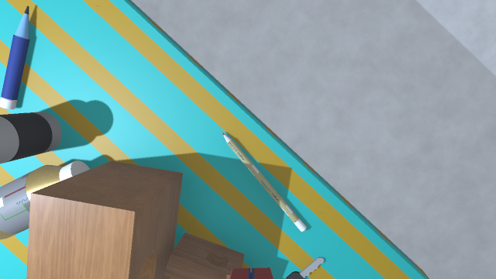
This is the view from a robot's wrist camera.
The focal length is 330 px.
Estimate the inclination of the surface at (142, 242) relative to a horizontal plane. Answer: 90°
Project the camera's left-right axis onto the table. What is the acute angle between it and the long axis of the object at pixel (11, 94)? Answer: 72°
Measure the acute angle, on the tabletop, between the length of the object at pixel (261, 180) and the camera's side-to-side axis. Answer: 50°
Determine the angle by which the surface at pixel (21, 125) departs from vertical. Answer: 0°
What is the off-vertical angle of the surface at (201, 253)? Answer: 0°
